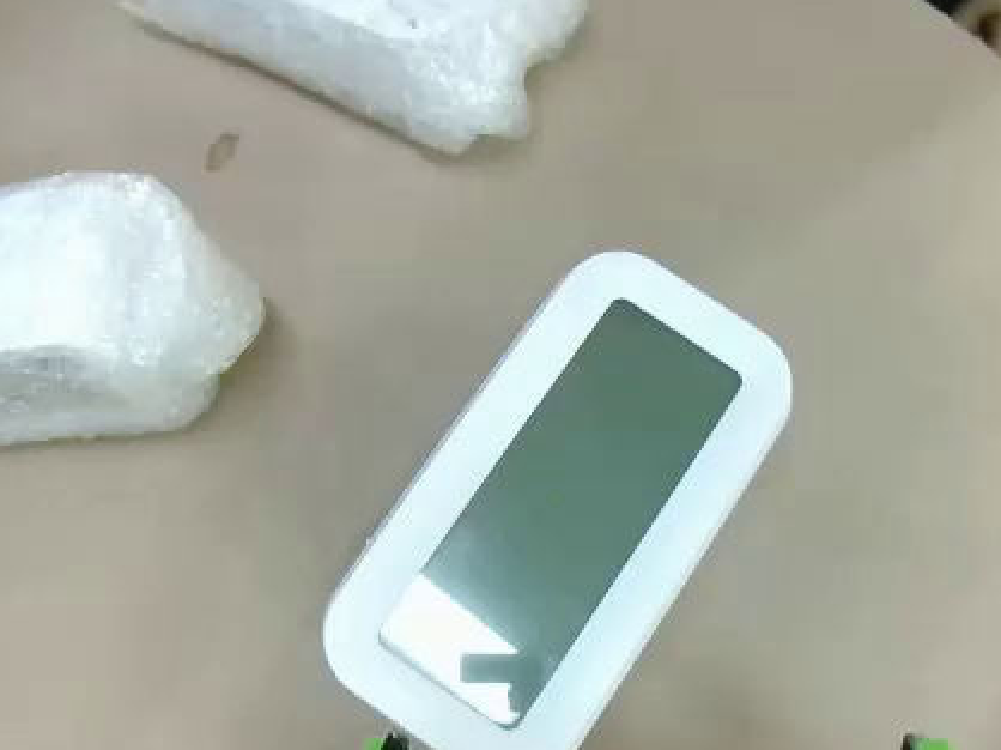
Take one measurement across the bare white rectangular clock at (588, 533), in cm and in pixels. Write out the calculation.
Actual size: about 6.8 cm
Endpoints: (446, 438), (677, 593)
Size in the image = sqrt((677 - 446)^2 + (593 - 438)^2) = 278 px
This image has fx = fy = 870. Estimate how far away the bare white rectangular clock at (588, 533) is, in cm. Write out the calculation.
Depth = focal length * actual size / size in the image = 870 * 6.8 / 278 = 21.3 cm
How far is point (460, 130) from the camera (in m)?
0.250
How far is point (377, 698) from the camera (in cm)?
19.8
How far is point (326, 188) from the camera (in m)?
0.267
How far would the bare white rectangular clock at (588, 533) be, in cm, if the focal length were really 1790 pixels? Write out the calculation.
Depth = focal length * actual size / size in the image = 1790 * 6.8 / 278 = 43.8 cm
